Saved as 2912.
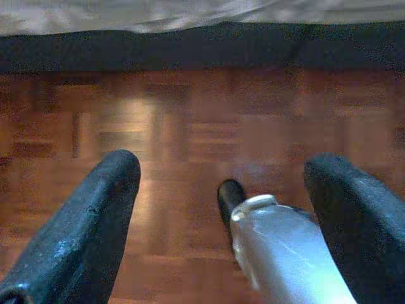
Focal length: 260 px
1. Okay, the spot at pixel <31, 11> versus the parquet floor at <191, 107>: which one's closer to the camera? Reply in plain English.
The spot at pixel <31, 11>.
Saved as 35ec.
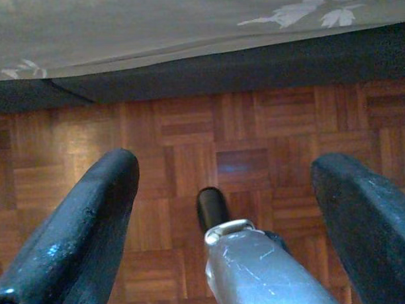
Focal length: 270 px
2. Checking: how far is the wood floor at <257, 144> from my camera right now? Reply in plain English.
65.8 centimetres.
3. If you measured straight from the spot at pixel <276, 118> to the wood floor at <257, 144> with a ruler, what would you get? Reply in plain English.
Roughly 7.6 centimetres.
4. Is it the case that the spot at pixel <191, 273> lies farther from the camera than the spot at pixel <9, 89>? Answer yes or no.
yes
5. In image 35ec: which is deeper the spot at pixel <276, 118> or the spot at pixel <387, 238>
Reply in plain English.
My answer is the spot at pixel <276, 118>.
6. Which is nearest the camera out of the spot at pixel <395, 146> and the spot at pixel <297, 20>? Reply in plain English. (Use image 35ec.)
The spot at pixel <297, 20> is nearer.
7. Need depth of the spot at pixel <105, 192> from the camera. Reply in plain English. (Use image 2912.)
Around 7.0 centimetres.
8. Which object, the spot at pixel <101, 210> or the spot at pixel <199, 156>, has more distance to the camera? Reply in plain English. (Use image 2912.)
The spot at pixel <199, 156> is farther.
